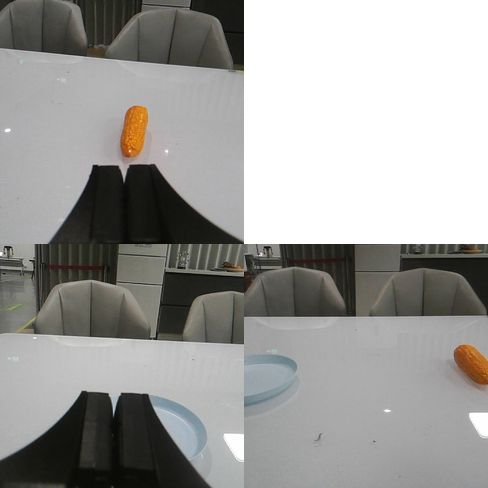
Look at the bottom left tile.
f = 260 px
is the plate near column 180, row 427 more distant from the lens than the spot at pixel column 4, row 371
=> No
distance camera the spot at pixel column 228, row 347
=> 0.908 meters
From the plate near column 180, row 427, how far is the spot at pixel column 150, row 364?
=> 0.287 meters
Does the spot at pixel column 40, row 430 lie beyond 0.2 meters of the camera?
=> Yes
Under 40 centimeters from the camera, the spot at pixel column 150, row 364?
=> No
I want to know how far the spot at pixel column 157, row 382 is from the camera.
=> 0.612 meters
